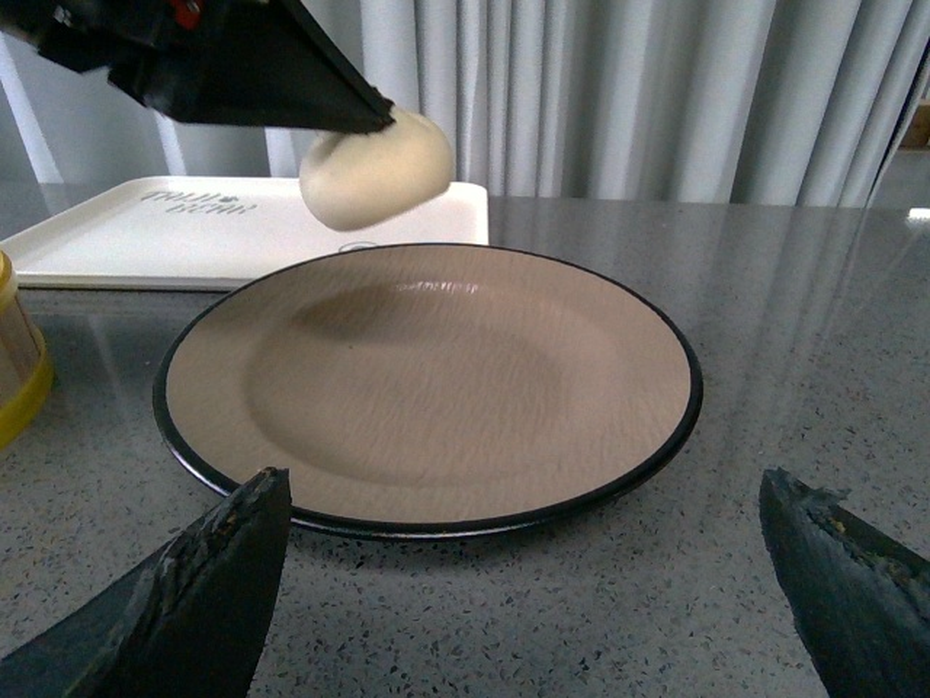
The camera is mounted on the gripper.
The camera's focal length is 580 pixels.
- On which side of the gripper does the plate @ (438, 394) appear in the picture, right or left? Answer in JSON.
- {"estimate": "left"}
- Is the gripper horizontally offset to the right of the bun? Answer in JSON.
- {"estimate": true}
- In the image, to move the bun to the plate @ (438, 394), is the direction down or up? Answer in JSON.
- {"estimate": "down"}
